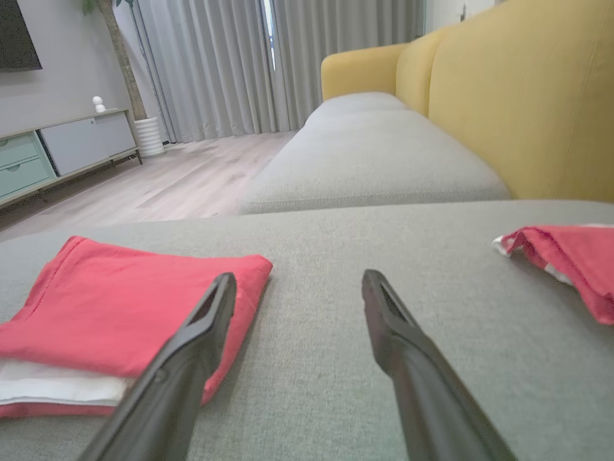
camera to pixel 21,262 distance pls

16.3 in

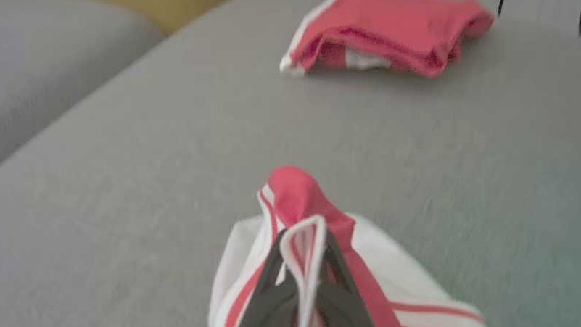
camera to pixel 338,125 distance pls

10.6 in

